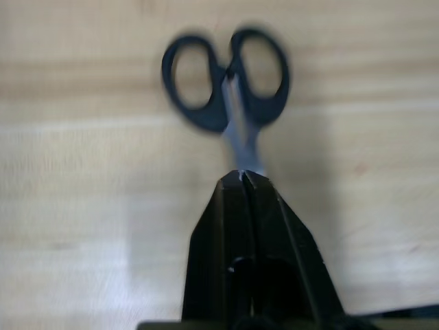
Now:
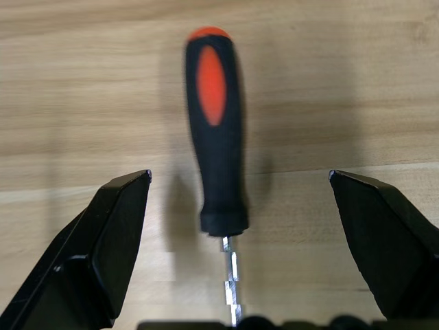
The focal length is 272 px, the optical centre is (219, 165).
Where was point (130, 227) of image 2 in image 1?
on the gripper
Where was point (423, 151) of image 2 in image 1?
[143, 111]
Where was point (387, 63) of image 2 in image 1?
[120, 31]
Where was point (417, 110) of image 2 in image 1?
[142, 73]
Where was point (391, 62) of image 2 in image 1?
[123, 31]
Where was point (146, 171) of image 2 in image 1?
on the gripper
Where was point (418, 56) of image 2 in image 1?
[148, 26]
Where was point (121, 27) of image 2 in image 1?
out of view
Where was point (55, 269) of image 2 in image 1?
on the gripper
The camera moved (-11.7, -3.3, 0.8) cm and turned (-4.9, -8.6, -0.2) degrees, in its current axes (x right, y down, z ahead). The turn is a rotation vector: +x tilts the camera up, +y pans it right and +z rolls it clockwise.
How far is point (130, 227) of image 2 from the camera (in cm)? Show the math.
Same point in image 1: it moves with the camera, so can't triangulate
Depth ≈ 8.4 cm
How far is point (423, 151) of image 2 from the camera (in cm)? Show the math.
Same point in image 1: (143, 111)
Lens distortion: small
Without the rotation = (143, 111) rotated by (4.9, 8.6, 0.2) degrees = (185, 88)
Parallax in x = 185 - 423 = -238 px
Pixels from centre = 185 - 219 = -34 px
Depth = (focal length × move right - pixels from centre × move ahead) / parallax = (272 × (-11.7) - (-34) × 0.8) / (-238) = (-3182.4 - (-27.2)) / (-238) = -3155.2 / (-238) = 13.3 cm
